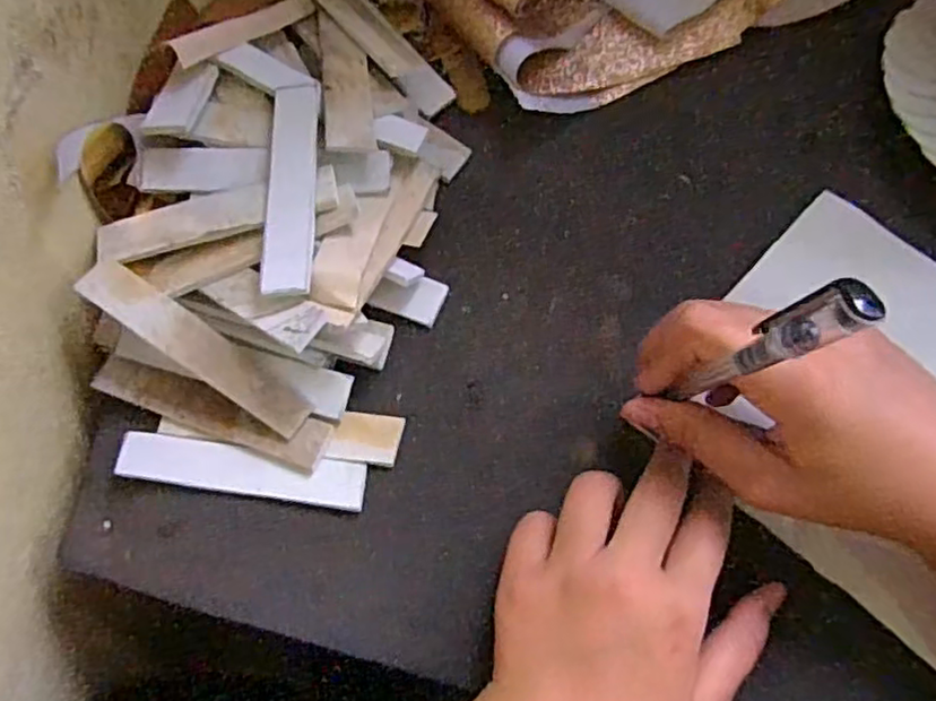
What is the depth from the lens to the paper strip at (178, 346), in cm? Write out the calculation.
Edge pixels: (87, 271), (305, 419)
Actual size across the line of sight ≈ 11.1 cm
Size in pixels = sqrt((305 - 87)^2 + (419 - 271)^2) = 263 px
Focal length ≈ 730 px
Distance from the camera = focal length * actual size / size in pixels = 730 * 11.1 / 263 = 30.8 cm
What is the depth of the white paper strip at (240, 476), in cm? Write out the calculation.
Edge pixels: (118, 452), (365, 489)
Actual size across the line of sight ≈ 10.8 cm
Size in pixels = sqrt((365 - 118)^2 + (489 - 452)^2) = 250 px
Distance from the camera = focal length * actual size / size in pixels = 730 * 10.8 / 250 = 31.5 cm
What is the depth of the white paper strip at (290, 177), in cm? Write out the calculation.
Edge pixels: (300, 85), (284, 295)
Actual size across the line of sight ≈ 8.9 cm
Size in pixels = sqrt((300 - 284)^2 + (295 - 85)^2) = 211 px
Distance from the camera = focal length * actual size / size in pixels = 730 * 8.9 / 211 = 30.8 cm
